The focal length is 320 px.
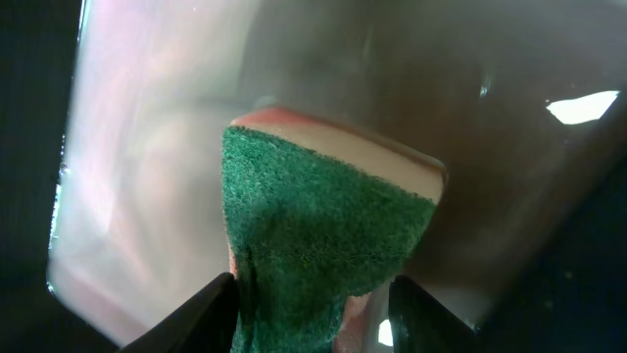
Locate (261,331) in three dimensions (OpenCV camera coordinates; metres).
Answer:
(-0.015, 0.044, 0.090)

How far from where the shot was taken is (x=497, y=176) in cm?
8.6

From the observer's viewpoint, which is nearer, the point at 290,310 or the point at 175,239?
the point at 290,310

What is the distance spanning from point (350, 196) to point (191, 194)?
0.241 feet

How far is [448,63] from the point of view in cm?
8.4

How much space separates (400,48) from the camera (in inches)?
3.42

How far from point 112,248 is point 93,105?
0.063 m

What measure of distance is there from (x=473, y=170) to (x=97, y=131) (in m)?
0.140

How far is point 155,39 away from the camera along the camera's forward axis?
4.36 inches

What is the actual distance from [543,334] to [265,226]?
0.247 feet

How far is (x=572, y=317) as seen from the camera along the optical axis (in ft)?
0.246

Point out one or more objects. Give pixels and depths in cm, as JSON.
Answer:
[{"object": "sponge", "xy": [323, 226], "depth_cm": 7.5}]

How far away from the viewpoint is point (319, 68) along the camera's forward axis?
0.095m

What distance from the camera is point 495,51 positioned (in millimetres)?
80

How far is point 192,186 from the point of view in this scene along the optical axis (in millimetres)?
120

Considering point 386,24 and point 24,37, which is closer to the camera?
point 386,24

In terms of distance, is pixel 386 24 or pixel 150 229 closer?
pixel 386 24

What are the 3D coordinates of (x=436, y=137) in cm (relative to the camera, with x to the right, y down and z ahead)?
(3.4, -1.1, 8.9)
